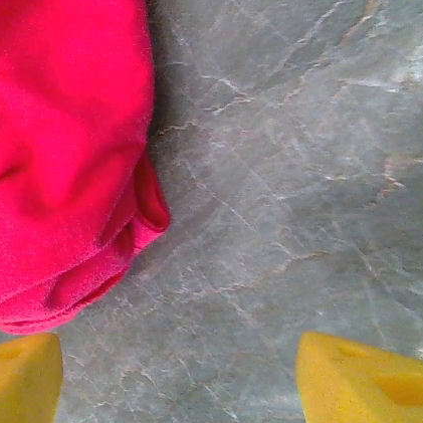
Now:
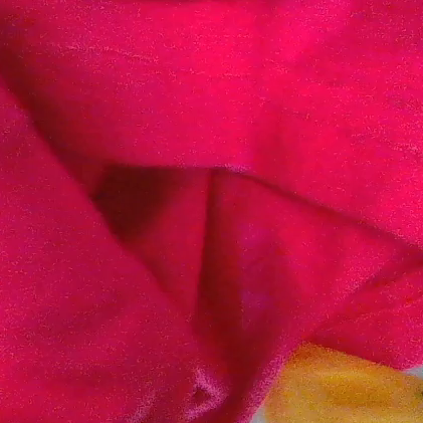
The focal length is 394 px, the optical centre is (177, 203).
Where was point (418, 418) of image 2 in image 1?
moved
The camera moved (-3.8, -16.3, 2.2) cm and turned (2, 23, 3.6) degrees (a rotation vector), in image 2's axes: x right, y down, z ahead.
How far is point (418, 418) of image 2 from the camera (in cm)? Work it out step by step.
Same point in image 1: it moved, so can't triangulate
Depth ≈ 5.8 cm
